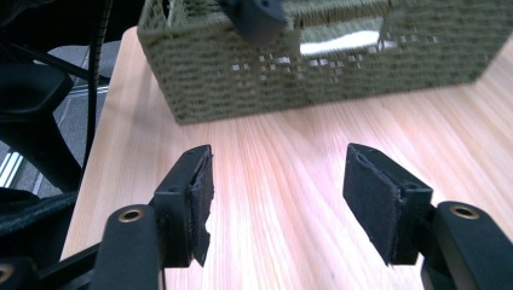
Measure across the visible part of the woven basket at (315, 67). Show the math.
Physical span ~ 38.9 cm
Edge pixels: (148, 62), (491, 62)
Apparent span = 491 - 148 = 343 px
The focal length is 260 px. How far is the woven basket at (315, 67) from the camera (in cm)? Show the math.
Depth = focal length * physical span / apparent span = 260 * 38.9 / 343 = 29.5 cm
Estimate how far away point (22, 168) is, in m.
1.129
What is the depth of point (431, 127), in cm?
29.3
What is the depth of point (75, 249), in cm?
23.9
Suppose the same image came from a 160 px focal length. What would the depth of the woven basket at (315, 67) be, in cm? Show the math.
Depth = focal length * physical span / apparent span = 160 * 38.9 / 343 = 18.1 cm
